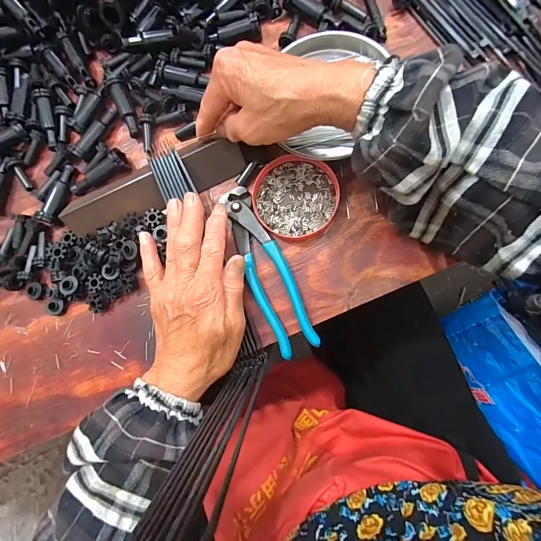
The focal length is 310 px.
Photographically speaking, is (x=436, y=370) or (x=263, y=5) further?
(x=436, y=370)

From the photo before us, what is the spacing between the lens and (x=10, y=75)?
0.354 m

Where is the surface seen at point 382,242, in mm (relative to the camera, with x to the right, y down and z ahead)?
(103, -26, 285)

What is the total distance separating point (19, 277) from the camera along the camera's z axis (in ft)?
1.039

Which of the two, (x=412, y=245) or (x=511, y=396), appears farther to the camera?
(x=511, y=396)

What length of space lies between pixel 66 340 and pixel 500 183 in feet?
1.271

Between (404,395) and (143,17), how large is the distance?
2.006ft

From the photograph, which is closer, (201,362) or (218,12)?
(201,362)

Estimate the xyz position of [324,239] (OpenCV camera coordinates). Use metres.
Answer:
(0.051, -0.030, 0.293)

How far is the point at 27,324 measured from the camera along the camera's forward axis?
32.9 centimetres

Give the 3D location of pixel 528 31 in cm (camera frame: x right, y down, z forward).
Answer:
(23.6, -21.9, 27.3)

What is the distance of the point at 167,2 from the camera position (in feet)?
1.029

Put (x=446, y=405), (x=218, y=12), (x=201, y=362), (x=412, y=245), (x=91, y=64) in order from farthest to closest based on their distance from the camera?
(x=446, y=405) > (x=91, y=64) > (x=218, y=12) > (x=412, y=245) > (x=201, y=362)

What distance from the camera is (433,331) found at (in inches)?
18.00

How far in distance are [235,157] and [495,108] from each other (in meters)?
0.208

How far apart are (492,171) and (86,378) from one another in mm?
377

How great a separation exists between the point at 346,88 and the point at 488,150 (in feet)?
0.311

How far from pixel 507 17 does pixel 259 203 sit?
0.289 metres

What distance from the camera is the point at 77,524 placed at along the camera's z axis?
0.705ft

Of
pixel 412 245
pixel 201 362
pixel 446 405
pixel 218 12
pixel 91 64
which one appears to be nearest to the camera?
pixel 201 362

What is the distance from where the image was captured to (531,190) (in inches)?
6.58

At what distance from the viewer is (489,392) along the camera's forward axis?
2.844ft

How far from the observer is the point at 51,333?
32.3 cm
